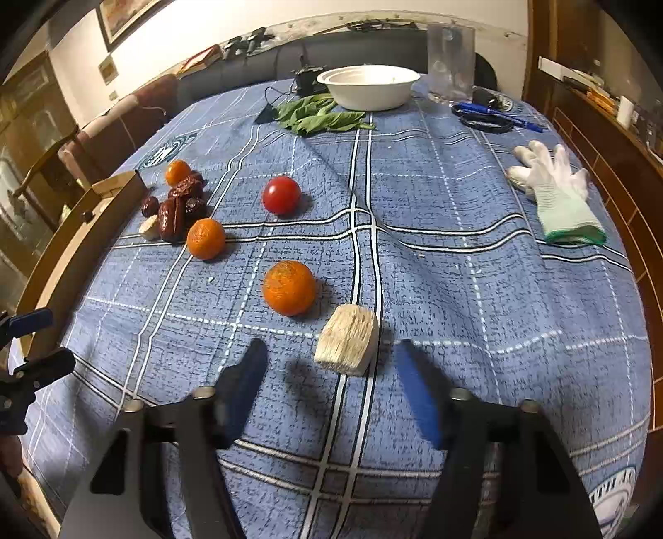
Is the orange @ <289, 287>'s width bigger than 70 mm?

No

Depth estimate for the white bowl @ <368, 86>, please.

Maybe 24 cm.

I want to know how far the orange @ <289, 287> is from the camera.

Somewhere near 13 cm.

